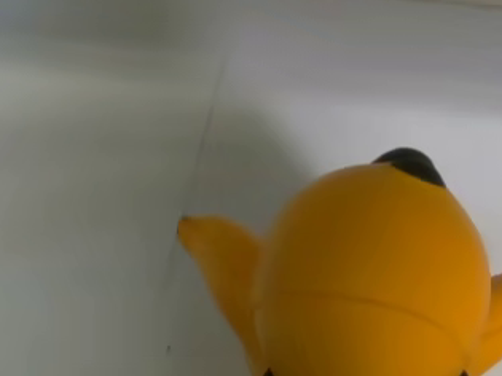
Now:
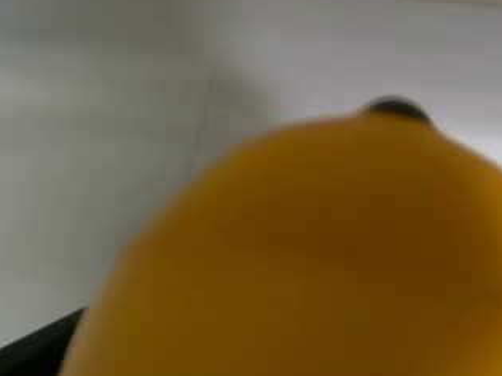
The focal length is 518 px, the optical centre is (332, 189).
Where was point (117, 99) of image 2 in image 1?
[135, 85]
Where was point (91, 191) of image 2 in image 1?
[115, 163]
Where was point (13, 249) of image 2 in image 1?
[48, 211]
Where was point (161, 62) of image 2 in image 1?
[174, 54]
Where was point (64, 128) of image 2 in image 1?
[90, 110]
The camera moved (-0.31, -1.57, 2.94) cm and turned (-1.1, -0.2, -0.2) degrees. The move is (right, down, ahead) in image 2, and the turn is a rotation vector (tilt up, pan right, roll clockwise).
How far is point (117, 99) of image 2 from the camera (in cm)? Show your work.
Same point in image 1: (135, 85)
Lens distortion: small
Corrected for the turn = (135, 85) rotated by (1.1, 0.2, 0.2) degrees = (137, 74)
Disparity in y = 74 − 99 = -25 px
Pixels from centre = 74 − 189 = -115 px
Depth = (focal length × move down − pixels from centre × move ahead) / disparity = (518 × (-1.57) − (-115) × 2.94) / (-25) = (-813.26 − (-338.1)) / (-25) = -475.16 / (-25) = 19.0 cm
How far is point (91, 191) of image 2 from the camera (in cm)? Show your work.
Same point in image 1: (115, 163)
Lens distortion: small
Corrected for the turn = (115, 163) rotated by (1.1, 0.2, 0.2) degrees = (117, 152)
Disparity in y = 152 − 191 = -39 px
Pixels from centre = 152 − 189 = -37 px
Depth = (focal length × move down − pixels from centre × move ahead) / disparity = (518 × (-1.57) − (-37) × 2.94) / (-39) = (-813.26 − (-108.78)) / (-39) = -704.48 / (-39) = 18.1 cm
